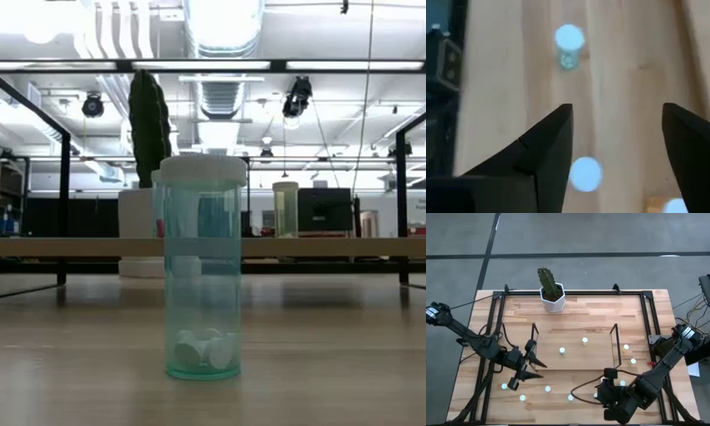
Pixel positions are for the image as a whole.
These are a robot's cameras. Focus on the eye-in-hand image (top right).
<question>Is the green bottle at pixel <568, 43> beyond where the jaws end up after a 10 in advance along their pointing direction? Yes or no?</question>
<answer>No.</answer>
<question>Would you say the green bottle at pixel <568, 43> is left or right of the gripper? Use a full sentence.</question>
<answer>Relative to my fingers, the green bottle at pixel <568, 43> is on my left.</answer>
